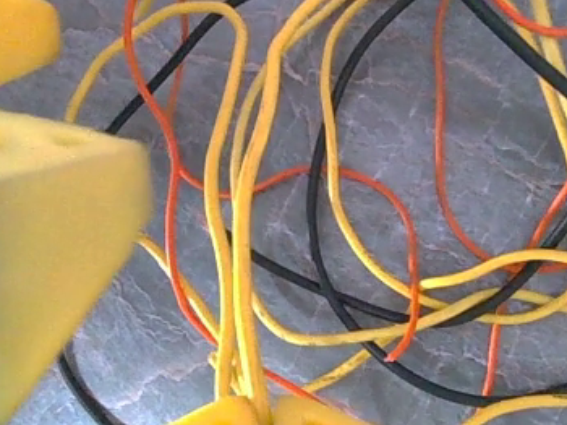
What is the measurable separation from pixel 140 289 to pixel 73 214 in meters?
0.13

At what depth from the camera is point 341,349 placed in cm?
19.1

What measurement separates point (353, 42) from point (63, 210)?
0.14 meters

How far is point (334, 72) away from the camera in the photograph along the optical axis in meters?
0.20

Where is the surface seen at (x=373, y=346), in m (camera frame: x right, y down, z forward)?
(0.026, 0.039, 0.186)

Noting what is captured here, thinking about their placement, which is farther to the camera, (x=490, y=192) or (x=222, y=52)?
(x=222, y=52)

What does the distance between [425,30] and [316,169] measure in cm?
5.5

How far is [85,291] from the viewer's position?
0.09m

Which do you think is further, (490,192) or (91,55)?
(91,55)

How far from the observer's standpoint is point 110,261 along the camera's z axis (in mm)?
90

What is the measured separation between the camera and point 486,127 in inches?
7.39

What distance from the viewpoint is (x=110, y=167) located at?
0.279 ft

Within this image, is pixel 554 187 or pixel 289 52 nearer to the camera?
pixel 554 187

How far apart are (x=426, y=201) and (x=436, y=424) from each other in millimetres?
64

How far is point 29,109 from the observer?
22.1 centimetres

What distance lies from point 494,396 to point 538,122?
79mm

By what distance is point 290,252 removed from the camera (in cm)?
19.6

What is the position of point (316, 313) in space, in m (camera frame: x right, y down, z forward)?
(0.010, 0.030, 0.193)

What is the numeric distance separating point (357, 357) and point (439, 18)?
0.10 metres

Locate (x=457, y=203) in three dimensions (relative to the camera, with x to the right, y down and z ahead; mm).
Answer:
(51, -3, 187)

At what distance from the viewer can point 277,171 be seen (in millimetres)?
200
